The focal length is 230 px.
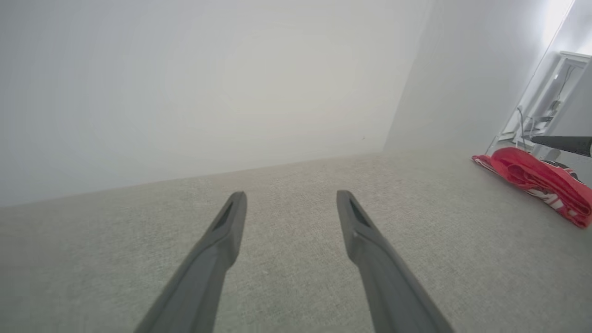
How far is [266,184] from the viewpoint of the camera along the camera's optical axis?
11.20 inches

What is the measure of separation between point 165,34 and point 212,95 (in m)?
0.11

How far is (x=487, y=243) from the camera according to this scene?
22.6 centimetres

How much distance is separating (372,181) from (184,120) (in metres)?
0.33

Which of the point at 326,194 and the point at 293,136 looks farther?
the point at 293,136

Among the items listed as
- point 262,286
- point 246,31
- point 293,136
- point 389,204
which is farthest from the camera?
point 293,136

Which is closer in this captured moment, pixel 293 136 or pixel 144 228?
pixel 144 228

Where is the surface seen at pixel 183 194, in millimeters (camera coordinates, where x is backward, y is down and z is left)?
(-262, 38, 129)

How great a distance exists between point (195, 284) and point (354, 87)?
565 mm

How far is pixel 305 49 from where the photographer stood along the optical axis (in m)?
0.44

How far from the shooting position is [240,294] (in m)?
0.17

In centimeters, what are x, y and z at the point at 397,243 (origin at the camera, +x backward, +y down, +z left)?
(-21.5, 7.8, -9.8)

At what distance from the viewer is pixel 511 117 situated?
114.1 centimetres

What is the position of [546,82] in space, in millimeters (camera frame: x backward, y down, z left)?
(-1138, -427, -1348)

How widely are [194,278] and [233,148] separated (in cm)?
42.7

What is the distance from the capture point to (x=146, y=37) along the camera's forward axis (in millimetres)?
315

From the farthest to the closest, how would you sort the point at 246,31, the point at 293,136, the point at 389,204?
1. the point at 293,136
2. the point at 246,31
3. the point at 389,204

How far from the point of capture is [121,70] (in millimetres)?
321

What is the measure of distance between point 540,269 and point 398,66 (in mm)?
527

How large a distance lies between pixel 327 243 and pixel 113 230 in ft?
0.67

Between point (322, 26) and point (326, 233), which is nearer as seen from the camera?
point (326, 233)

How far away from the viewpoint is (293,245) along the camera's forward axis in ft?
0.67

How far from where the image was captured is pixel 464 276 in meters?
0.19
